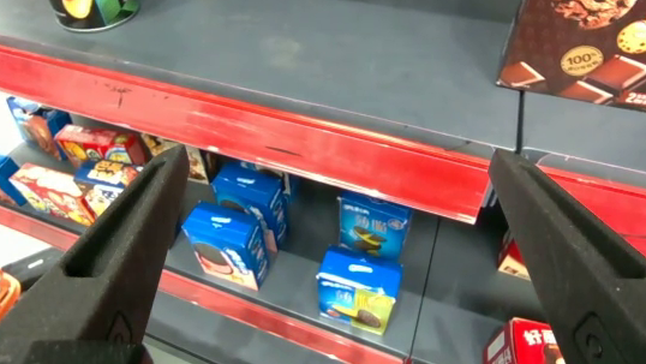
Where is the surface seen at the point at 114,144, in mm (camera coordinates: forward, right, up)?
(700, -378, 68)

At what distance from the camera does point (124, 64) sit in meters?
0.290

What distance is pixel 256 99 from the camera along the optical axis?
266 mm

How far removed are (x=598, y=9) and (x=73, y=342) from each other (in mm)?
261

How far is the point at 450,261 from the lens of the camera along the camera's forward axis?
0.638 metres

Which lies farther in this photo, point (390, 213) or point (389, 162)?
point (390, 213)

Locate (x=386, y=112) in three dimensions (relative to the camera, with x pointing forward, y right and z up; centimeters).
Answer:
(24.9, 3.9, 4.4)

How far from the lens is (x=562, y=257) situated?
0.295ft

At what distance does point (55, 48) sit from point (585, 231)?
36.7cm

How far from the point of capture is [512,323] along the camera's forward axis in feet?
1.540

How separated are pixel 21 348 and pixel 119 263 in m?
0.021

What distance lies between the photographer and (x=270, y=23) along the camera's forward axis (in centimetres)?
32.1

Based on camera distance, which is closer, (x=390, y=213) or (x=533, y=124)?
(x=533, y=124)

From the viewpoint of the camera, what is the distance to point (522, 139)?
229 millimetres

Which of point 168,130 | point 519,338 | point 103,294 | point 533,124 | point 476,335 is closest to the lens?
point 103,294

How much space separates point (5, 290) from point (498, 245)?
1267 millimetres

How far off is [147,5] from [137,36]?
5.3cm

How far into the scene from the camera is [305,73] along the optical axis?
0.277m

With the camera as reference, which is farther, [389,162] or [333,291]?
[333,291]

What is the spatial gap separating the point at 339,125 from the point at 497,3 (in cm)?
19.6

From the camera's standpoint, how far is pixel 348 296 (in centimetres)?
50.8

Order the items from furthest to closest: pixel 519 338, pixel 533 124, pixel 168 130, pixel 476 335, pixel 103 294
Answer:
pixel 476 335
pixel 519 338
pixel 168 130
pixel 533 124
pixel 103 294

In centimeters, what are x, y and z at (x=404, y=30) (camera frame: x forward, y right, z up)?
(30.8, 6.3, 12.0)
